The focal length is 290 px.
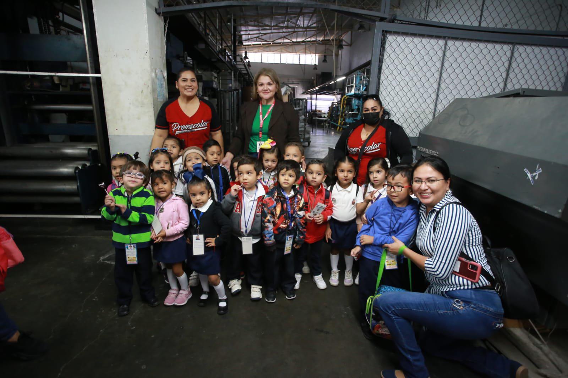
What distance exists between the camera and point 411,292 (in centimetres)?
171

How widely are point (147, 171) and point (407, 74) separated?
3228mm

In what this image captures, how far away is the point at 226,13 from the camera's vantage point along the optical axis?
12961mm

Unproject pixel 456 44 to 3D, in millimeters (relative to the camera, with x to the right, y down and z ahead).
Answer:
(2124, -1778, 3598)

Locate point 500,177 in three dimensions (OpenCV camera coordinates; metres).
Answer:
(1.33, -0.07, 1.79)

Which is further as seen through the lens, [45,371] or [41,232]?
[41,232]

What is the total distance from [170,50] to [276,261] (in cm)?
483

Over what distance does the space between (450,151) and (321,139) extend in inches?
419

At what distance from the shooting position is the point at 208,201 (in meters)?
2.25

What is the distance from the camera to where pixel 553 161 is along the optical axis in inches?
56.5

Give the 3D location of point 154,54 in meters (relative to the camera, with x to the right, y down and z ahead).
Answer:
(-1.56, -1.62, 3.52)

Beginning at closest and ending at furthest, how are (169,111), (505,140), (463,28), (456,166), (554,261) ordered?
1. (554,261)
2. (505,140)
3. (456,166)
4. (169,111)
5. (463,28)

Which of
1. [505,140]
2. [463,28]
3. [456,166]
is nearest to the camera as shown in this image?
[505,140]

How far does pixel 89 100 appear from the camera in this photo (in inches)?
213

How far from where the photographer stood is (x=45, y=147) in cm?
378

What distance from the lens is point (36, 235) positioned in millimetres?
3559

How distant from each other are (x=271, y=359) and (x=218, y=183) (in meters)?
1.54

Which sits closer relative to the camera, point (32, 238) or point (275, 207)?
point (275, 207)

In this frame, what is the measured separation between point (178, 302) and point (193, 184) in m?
1.01

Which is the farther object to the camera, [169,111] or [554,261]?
[169,111]

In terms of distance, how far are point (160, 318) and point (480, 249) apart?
87.5 inches

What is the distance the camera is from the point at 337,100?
1875 cm

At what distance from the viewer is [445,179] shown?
5.41 ft
